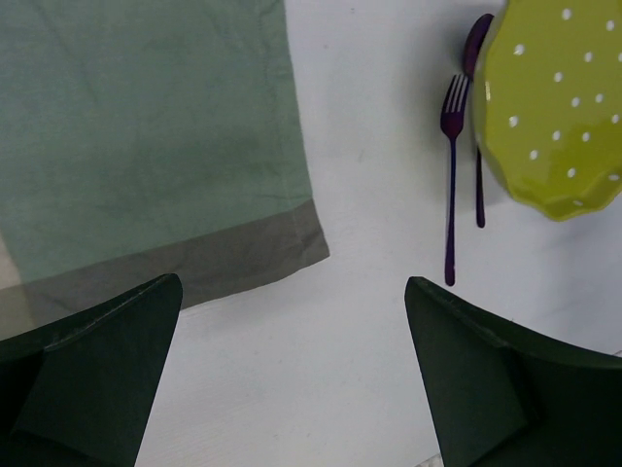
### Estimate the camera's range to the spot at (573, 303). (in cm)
52.9 cm

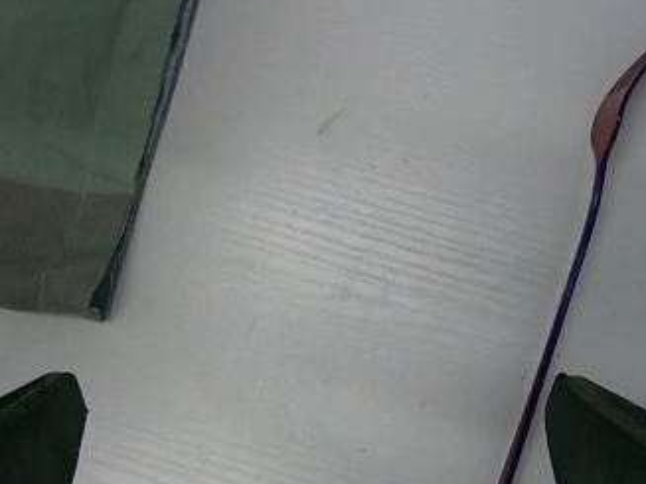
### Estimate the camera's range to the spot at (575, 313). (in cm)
27.3 cm

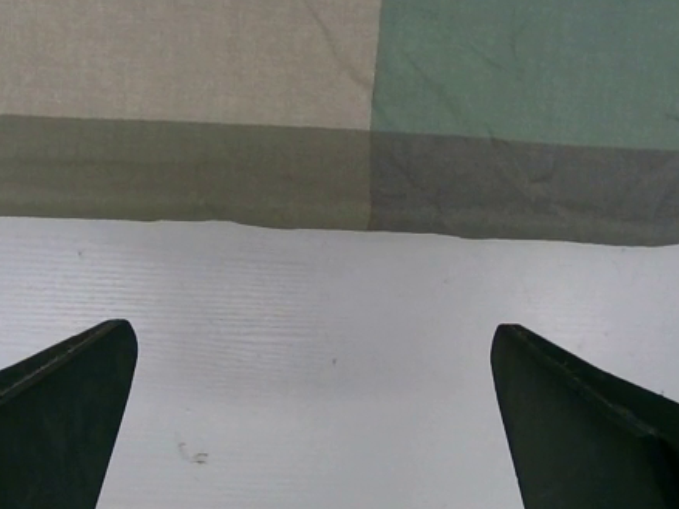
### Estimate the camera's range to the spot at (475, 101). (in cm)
29.4 cm

